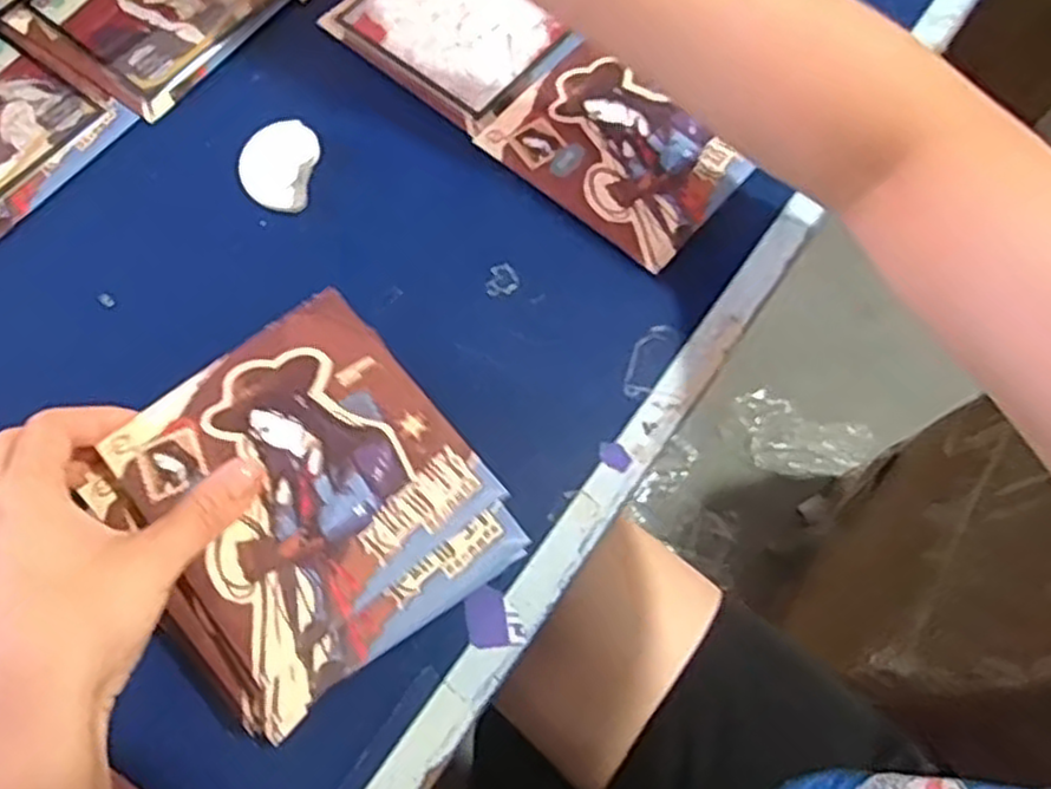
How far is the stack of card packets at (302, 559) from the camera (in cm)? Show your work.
Edges: (167, 629), (445, 416)
Actual span ~ 14.1 cm
Apparent span = sqrt((445 - 167)**2 + (629 - 416)**2) = 350 px
Focal length ~ 830 px
Depth = focal length * actual span / apparent span = 830 * 14.1 / 350 = 33.4 cm
